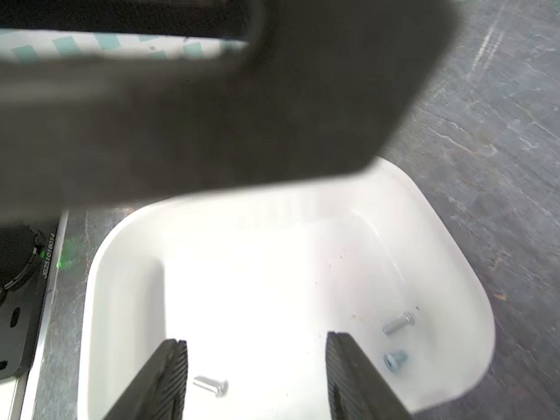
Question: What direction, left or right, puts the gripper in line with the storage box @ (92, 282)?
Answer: left

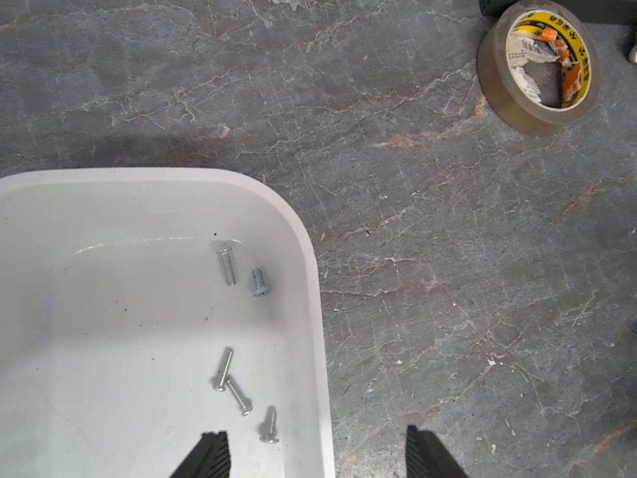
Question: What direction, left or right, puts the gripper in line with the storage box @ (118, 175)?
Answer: left

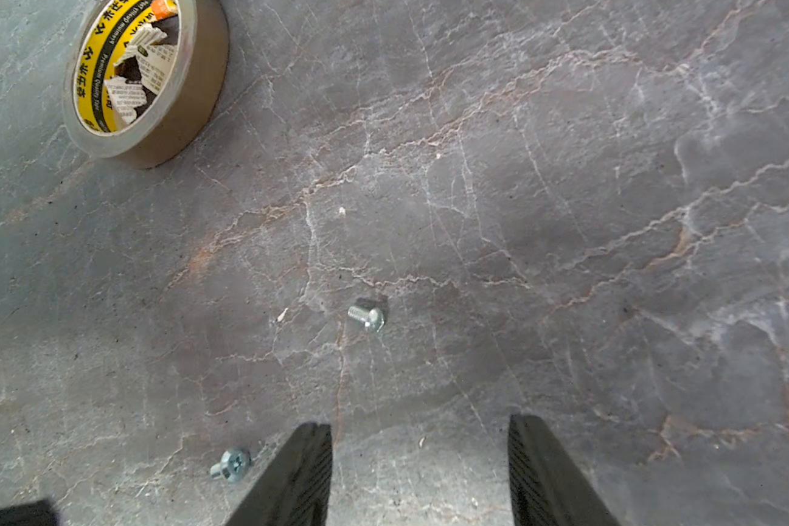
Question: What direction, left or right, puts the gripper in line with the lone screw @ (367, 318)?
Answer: left

